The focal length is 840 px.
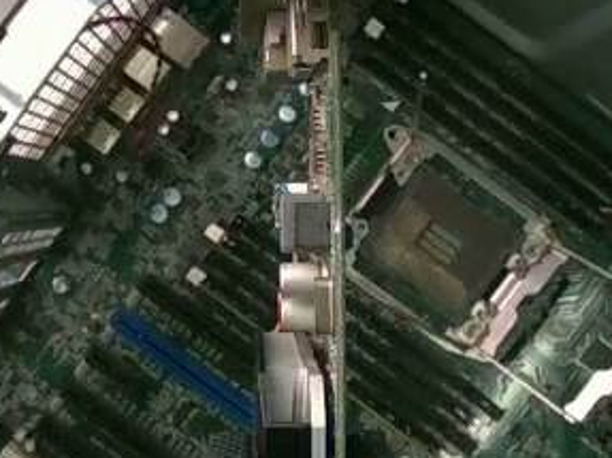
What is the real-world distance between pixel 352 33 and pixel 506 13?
0.068m

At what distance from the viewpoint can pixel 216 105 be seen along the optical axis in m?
0.385

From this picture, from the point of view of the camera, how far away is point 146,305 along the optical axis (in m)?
0.385

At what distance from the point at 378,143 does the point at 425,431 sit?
0.438 ft

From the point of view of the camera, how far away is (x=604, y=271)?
1.189ft

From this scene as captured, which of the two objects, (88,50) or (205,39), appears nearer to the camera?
(88,50)

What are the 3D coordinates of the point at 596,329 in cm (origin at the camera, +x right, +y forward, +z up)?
(13.3, 39.5, -4.6)

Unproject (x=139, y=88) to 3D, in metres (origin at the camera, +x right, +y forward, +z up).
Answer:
(-0.074, 0.366, 0.062)

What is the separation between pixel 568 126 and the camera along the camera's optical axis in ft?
1.284

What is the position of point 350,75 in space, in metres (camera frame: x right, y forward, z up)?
(0.020, 0.387, 0.071)

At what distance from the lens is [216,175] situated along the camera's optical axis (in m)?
0.384

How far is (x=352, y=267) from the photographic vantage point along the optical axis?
15.32 inches

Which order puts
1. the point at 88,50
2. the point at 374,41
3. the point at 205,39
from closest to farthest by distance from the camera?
the point at 88,50, the point at 205,39, the point at 374,41

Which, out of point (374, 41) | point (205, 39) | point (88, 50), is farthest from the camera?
point (374, 41)

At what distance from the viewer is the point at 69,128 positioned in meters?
0.352

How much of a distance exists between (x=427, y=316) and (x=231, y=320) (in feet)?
0.295

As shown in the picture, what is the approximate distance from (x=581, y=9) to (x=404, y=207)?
0.398 feet

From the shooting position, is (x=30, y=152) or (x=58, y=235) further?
(x=58, y=235)

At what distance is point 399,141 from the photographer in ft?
1.275

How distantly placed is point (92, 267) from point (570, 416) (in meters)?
0.217

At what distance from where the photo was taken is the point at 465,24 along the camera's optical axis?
388 mm

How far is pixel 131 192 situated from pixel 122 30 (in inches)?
3.18

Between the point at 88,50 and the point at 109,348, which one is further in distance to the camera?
the point at 109,348
